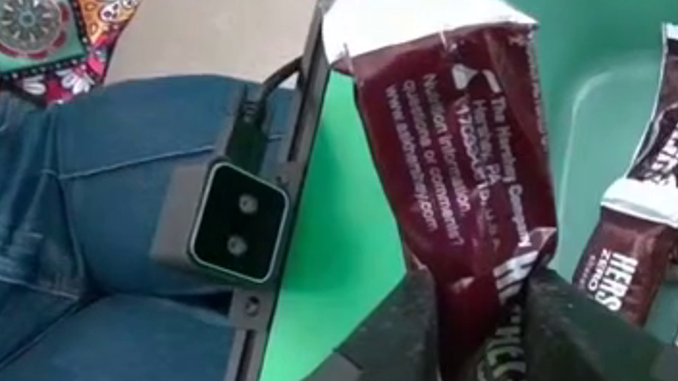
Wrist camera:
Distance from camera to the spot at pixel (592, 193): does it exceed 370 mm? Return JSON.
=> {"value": false}
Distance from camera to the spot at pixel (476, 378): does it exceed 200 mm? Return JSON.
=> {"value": false}
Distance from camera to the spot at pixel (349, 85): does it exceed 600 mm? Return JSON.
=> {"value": false}
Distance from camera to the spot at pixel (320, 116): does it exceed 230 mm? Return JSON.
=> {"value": true}
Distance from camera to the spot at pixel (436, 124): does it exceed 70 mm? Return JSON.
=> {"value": true}
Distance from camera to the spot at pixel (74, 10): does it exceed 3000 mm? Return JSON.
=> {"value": false}
